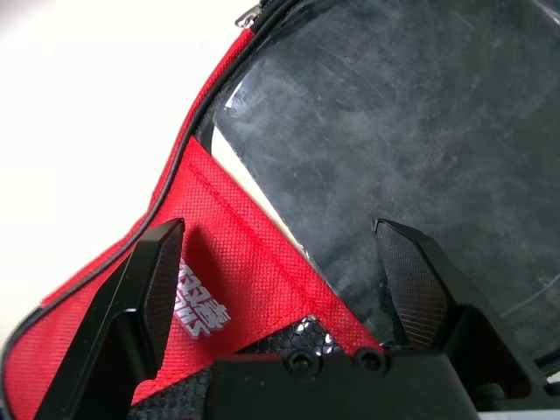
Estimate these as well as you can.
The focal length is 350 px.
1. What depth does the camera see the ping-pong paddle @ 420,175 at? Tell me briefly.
I'd estimate 12.9 cm.
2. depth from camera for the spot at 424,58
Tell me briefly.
Approximately 13.1 cm.
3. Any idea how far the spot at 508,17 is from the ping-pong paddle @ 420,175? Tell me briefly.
6.3 cm
